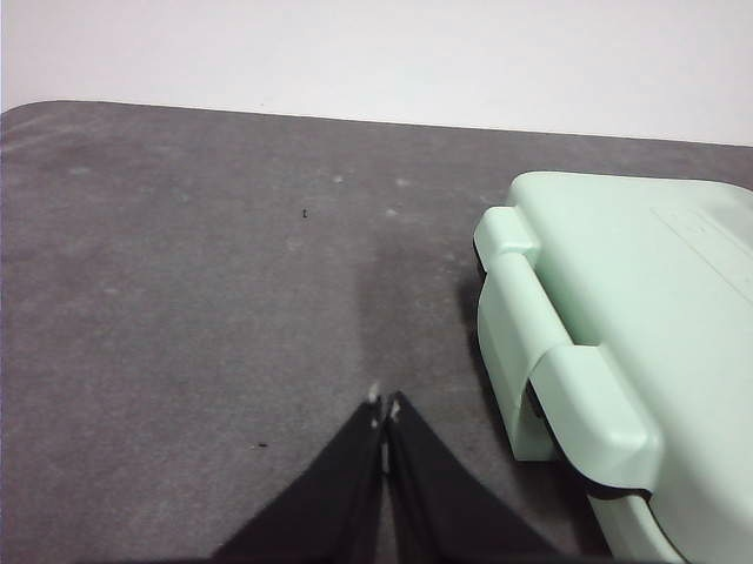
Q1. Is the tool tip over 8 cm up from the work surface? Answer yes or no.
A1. yes

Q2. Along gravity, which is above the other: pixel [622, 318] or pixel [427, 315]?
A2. pixel [622, 318]

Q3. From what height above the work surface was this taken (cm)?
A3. 20.5 cm

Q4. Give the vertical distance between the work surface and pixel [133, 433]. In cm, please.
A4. 0.0 cm

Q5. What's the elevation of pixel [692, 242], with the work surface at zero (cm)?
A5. 8.6 cm

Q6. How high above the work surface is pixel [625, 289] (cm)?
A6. 8.5 cm

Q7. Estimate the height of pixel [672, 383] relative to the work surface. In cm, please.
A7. 8.4 cm

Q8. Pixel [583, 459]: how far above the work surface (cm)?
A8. 6.1 cm

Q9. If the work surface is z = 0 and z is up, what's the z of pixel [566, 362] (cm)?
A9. 7.5 cm

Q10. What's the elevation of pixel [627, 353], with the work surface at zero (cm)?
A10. 8.1 cm

